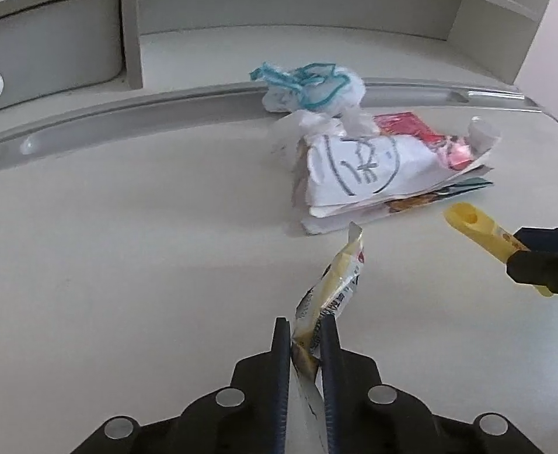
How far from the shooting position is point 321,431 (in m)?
0.114

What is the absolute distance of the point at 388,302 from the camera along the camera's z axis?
155 mm

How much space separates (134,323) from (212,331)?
33mm

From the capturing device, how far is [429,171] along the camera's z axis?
0.613ft

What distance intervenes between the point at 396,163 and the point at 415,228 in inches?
1.56

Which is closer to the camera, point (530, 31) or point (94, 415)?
point (94, 415)

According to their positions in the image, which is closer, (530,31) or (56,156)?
(56,156)

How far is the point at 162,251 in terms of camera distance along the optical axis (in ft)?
0.523

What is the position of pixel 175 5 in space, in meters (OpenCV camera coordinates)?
(-0.119, -0.250, 0.337)

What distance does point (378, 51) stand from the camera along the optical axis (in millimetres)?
381

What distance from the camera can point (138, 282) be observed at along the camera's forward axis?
0.483 feet

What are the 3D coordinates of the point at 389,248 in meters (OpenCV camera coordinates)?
(0.056, 0.010, 0.176)

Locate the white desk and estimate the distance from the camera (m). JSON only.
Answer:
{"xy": [66, 269], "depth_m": 0.146}

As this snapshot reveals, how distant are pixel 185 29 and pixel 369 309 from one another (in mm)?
372

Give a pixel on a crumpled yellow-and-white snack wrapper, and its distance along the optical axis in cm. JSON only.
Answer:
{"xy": [332, 290], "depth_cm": 11.3}

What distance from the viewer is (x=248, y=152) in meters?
0.213

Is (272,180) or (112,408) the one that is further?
(272,180)

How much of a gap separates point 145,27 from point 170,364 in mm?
372

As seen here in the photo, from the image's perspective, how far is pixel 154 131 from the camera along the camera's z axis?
0.719 ft
